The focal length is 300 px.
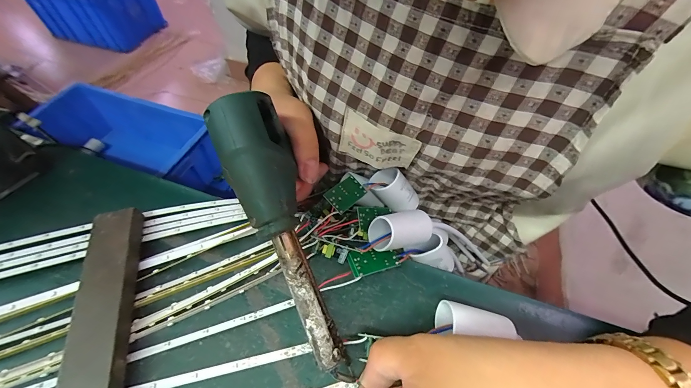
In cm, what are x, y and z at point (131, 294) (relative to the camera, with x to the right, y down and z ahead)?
(-15.0, 7.0, 20.6)

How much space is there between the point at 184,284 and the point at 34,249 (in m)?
0.127

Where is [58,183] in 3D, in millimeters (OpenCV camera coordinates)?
(-273, -10, 281)

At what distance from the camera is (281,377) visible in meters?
0.189

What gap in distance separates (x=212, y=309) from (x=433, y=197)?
0.211 metres

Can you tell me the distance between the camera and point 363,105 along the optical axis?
0.209 meters

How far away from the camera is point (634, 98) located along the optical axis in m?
0.157

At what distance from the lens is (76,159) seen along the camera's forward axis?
0.292 meters

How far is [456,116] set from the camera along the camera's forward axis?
0.623ft

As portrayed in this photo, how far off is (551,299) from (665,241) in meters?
0.463

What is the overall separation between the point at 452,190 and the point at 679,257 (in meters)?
0.658

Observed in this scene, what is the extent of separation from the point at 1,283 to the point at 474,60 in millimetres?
363

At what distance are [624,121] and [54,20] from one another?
2013 mm

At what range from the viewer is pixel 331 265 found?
233 millimetres

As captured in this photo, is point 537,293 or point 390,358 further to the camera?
point 537,293

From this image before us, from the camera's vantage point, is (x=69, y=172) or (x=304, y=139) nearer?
(x=304, y=139)

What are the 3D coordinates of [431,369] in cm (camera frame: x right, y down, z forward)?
(4.0, 8.2, 13.7)

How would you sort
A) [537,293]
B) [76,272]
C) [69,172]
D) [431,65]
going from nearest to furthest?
[431,65], [76,272], [69,172], [537,293]

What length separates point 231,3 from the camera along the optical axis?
0.285 metres

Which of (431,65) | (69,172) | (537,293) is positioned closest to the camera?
(431,65)

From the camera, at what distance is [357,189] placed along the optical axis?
239 millimetres

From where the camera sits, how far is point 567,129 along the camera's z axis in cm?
17.6

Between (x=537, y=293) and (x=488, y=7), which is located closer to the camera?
(x=488, y=7)
